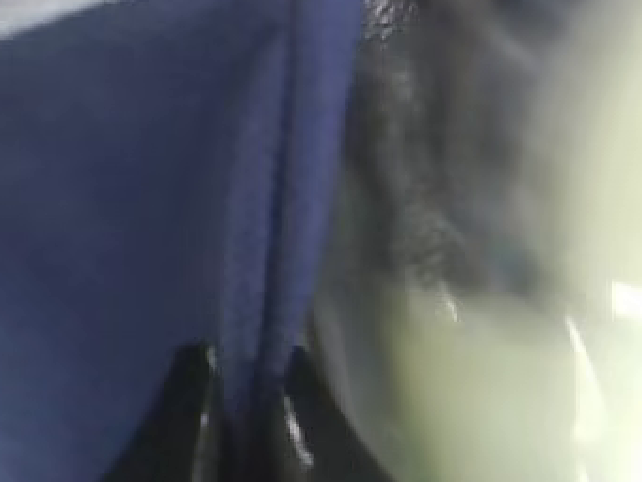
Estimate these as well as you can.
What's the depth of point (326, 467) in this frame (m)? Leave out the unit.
0.089
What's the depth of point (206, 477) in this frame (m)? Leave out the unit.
0.088
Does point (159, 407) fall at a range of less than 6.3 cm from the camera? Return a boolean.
False
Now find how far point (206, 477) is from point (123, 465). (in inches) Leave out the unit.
0.3
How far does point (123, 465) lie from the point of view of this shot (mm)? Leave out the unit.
88
